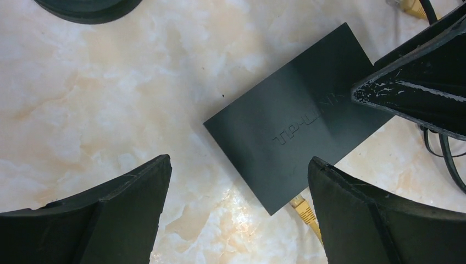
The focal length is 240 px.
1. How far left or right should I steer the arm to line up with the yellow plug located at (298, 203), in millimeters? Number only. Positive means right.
57
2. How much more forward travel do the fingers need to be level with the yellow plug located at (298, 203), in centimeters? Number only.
0.9
